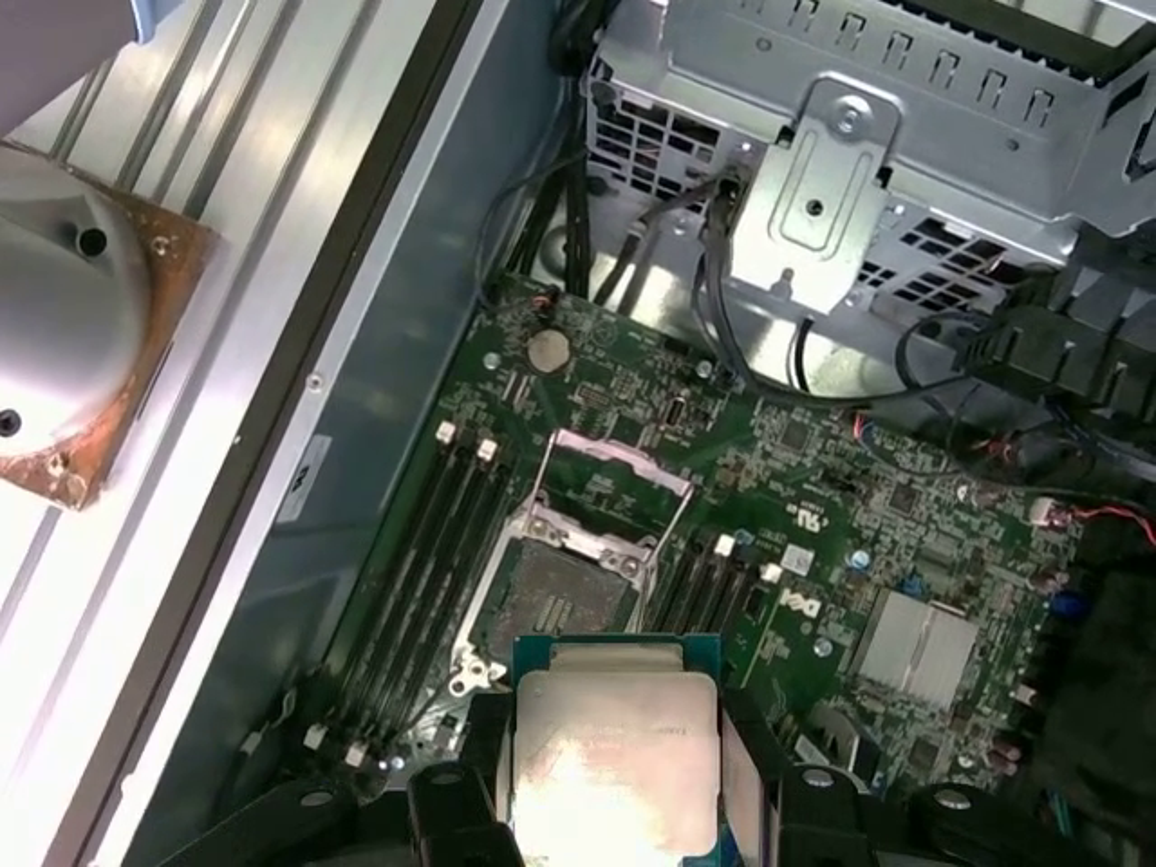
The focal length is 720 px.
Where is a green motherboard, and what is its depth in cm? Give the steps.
Pixel: (869, 596)
Opposite edges: (397, 488), (995, 734)
Size in pixels = sqrt((995 - 397)^2 + (734 - 488)^2) = 647 px
Actual size: about 29.9 cm
Depth = focal length * actual size / size in pixels = 720 * 29.9 / 647 = 33.3 cm
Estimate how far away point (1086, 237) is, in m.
0.261
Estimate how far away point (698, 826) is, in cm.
14.4
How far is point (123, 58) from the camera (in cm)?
37.4
